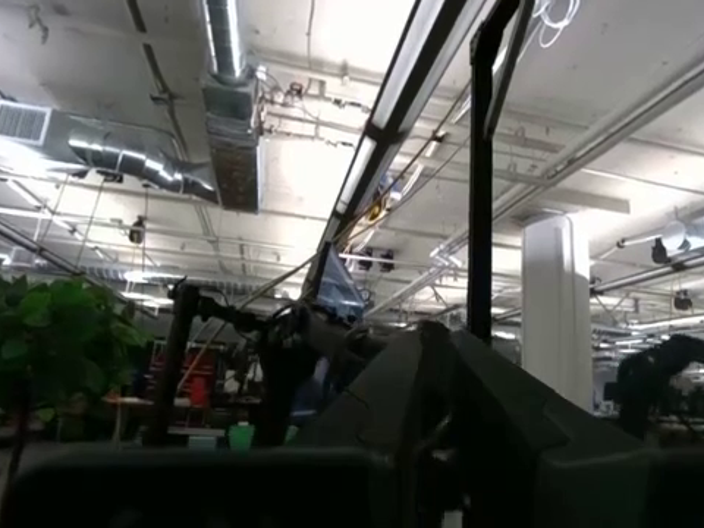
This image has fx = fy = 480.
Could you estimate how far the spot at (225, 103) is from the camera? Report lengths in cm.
283.7 cm
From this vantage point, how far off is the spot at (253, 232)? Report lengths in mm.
5182 mm
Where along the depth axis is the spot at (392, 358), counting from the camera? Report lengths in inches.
3.5 in
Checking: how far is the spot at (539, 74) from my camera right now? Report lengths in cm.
262.0 cm
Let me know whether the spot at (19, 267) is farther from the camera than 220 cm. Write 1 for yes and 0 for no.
1
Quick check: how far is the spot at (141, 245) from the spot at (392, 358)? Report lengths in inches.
226.4 in
